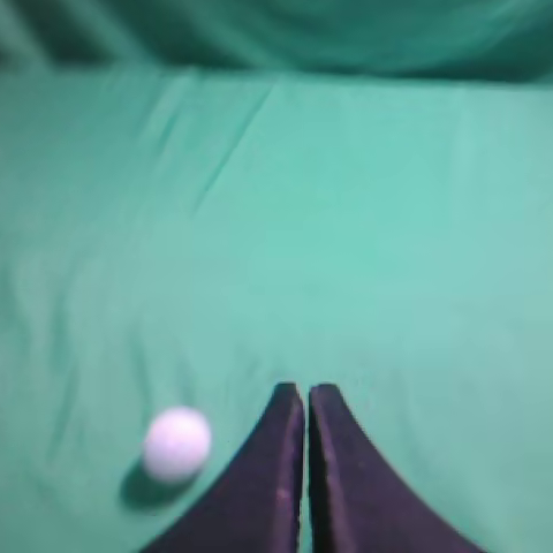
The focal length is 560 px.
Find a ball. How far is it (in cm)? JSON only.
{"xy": [176, 452], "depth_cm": 32.2}
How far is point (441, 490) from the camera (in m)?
0.327
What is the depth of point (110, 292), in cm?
47.1
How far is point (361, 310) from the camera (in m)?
0.428
